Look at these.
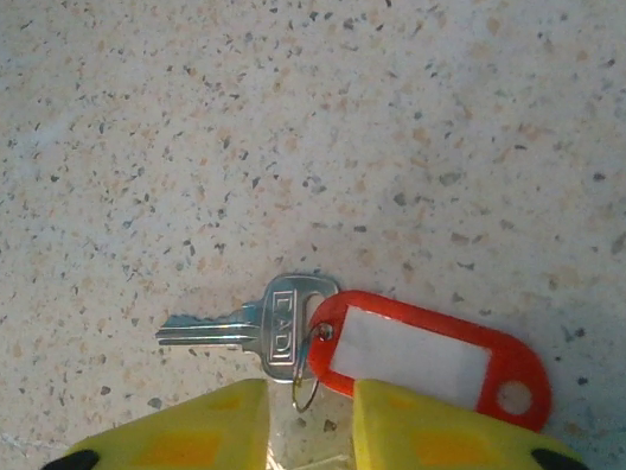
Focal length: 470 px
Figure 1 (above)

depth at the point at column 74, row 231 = 15 cm
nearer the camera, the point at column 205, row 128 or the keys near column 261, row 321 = the keys near column 261, row 321
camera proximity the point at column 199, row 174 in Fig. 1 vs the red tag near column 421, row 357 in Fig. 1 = the red tag near column 421, row 357 in Fig. 1
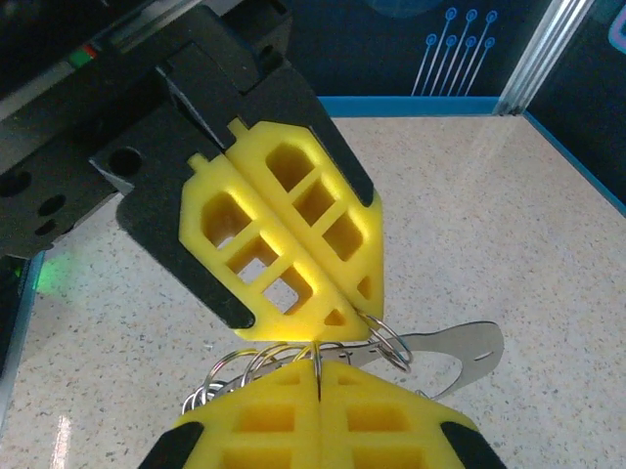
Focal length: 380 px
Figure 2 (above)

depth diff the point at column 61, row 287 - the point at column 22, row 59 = 26 cm
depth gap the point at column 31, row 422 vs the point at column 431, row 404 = 20 cm
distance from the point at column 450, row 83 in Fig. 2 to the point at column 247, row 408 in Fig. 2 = 73 cm
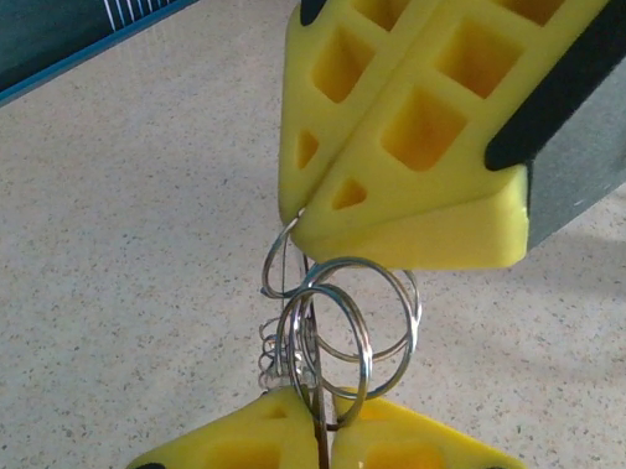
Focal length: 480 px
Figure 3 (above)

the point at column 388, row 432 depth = 7 cm
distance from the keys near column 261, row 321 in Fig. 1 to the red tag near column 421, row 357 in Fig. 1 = 4 cm
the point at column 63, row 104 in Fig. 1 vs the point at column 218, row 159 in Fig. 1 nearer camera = the point at column 218, row 159 in Fig. 1
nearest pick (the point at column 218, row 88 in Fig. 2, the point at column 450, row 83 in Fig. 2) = the point at column 218, row 88 in Fig. 2
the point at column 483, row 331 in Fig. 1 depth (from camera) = 9 cm
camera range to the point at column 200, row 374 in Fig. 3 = 35 cm
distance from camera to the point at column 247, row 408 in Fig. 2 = 7 cm
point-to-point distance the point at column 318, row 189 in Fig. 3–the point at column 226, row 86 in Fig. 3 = 54 cm
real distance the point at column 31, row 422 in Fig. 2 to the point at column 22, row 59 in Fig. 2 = 29 cm
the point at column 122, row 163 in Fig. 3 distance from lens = 49 cm
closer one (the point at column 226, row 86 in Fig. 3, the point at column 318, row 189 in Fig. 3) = the point at column 318, row 189 in Fig. 3
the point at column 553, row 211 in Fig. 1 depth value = 9 cm
